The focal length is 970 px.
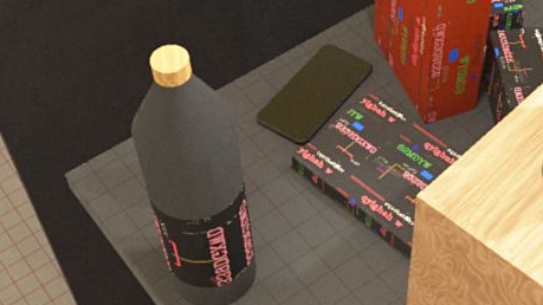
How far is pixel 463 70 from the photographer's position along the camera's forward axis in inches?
41.47

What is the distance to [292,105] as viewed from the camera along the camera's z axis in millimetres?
1125

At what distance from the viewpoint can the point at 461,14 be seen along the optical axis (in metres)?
0.986

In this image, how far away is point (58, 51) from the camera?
1.307 metres

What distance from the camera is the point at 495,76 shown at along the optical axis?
1.077 meters

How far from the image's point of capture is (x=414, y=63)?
3.534ft
